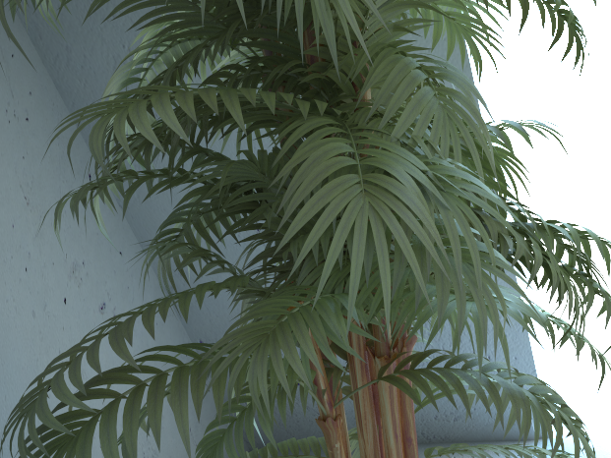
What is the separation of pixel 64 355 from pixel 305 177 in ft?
1.18

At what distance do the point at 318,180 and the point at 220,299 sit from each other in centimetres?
210

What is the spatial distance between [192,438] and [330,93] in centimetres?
204

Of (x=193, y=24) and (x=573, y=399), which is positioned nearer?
(x=193, y=24)

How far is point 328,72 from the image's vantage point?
1.06 m

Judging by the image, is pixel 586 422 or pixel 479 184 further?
pixel 586 422

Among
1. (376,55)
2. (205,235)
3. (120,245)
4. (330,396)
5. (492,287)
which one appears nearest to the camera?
(492,287)

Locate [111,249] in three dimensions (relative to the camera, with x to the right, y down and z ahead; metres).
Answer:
(-0.56, 0.06, 2.60)

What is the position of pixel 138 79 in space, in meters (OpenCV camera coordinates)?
(-0.27, -0.24, 1.40)

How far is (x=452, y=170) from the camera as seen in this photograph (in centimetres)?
85

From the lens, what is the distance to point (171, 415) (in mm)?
2842

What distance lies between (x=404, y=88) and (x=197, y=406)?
397 millimetres

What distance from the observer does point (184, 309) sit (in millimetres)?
986

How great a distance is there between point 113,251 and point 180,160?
1.45m

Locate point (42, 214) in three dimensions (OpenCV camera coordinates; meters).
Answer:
(-0.68, -0.04, 2.31)

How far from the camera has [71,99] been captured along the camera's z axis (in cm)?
243

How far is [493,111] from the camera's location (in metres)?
2.47

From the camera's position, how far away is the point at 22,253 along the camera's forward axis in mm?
2224

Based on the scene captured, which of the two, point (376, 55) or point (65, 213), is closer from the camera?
point (376, 55)

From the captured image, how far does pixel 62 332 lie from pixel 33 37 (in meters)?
0.78

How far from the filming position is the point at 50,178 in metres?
2.36

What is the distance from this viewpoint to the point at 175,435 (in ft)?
9.36

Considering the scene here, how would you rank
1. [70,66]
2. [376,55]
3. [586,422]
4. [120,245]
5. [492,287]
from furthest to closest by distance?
[586,422]
[120,245]
[70,66]
[376,55]
[492,287]
